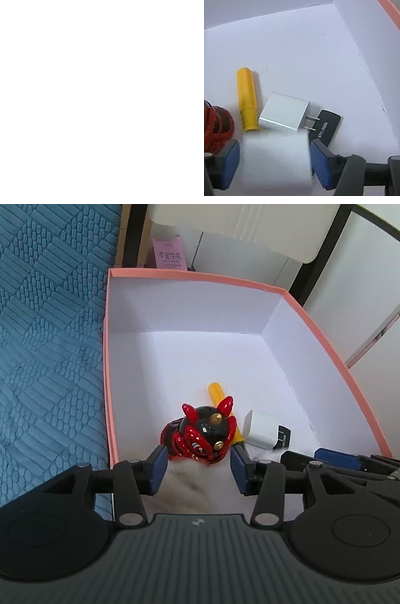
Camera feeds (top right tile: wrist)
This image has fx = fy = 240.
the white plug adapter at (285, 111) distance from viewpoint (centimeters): 23.3
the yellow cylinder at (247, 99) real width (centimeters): 2.2
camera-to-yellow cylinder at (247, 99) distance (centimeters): 26.2
